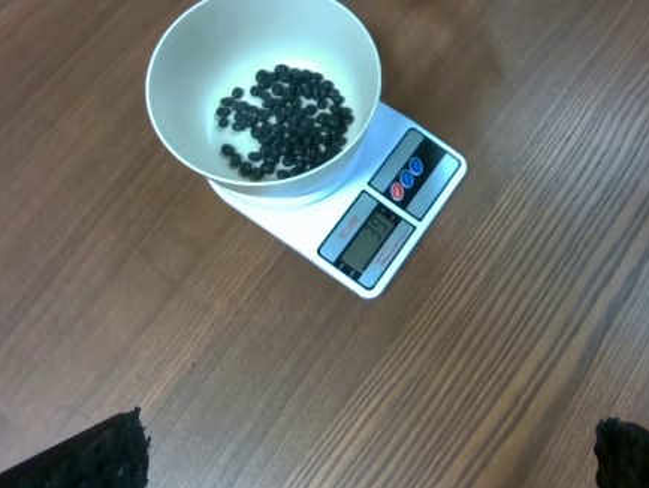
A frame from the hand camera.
the white scale near <353, 225> L/R of the gripper: left
jaw tips to the white scale near <353, 225> forward along the gripper's pointing direction: 0.307m
